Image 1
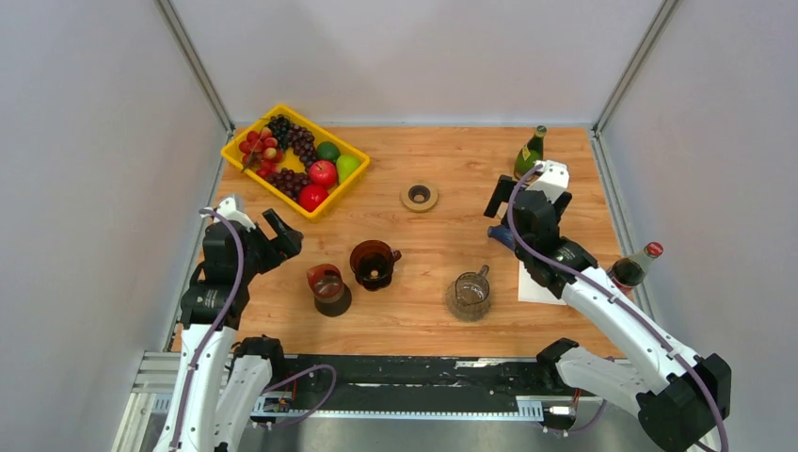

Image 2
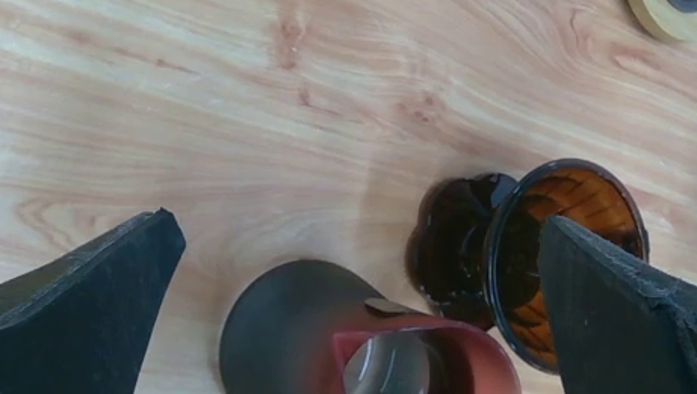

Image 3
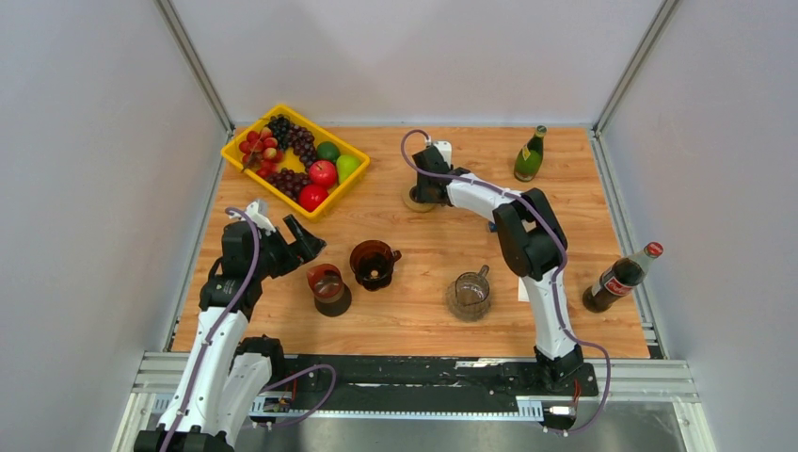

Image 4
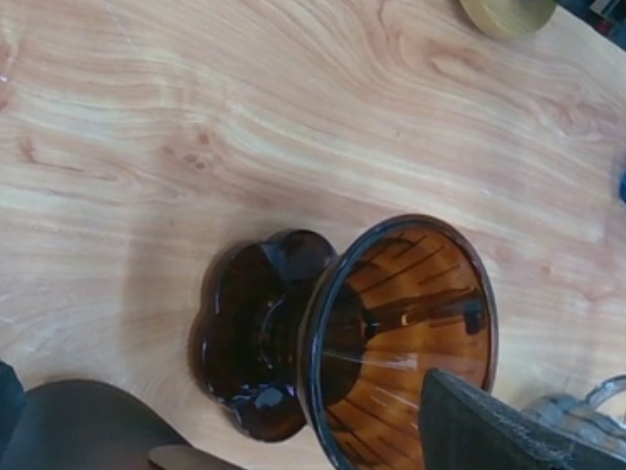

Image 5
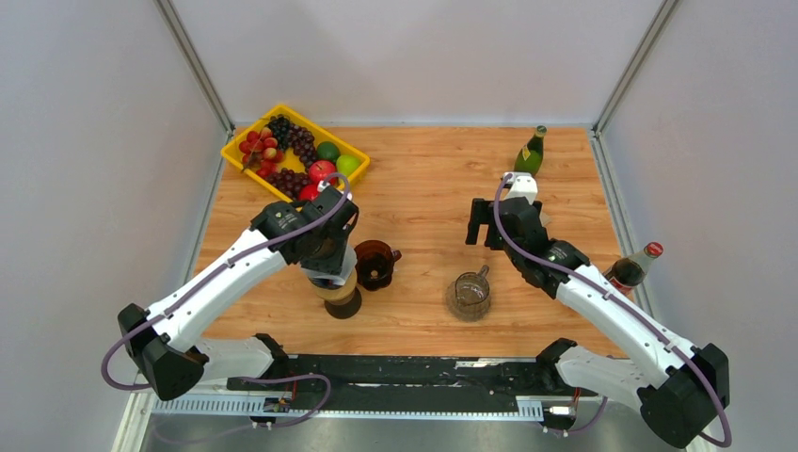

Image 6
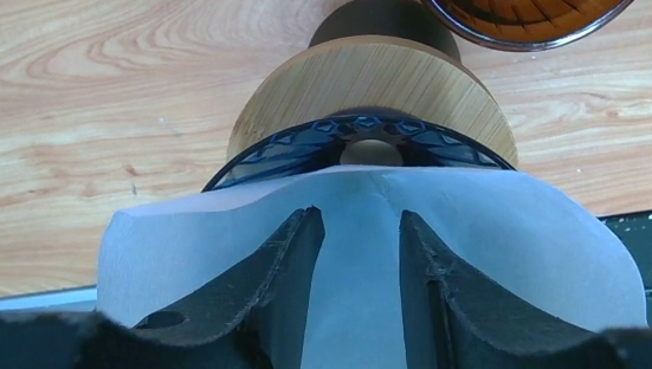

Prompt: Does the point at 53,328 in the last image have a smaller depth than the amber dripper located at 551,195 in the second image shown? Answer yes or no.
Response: Yes.

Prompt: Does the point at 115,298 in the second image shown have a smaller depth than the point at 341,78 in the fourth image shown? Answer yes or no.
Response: Yes.

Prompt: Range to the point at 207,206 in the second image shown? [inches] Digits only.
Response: 13

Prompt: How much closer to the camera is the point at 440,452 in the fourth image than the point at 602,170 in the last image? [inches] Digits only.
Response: 7

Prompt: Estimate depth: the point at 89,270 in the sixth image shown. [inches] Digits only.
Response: 16

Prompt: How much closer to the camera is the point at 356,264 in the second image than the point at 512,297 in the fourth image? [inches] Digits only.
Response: 4

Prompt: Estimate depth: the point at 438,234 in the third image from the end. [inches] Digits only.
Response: 11

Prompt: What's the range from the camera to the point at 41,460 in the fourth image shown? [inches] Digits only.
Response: 8

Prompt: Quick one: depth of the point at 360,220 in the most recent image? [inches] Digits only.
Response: 5

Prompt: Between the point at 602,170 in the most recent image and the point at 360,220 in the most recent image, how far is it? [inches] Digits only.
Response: 10

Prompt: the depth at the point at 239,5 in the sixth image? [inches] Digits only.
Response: 11

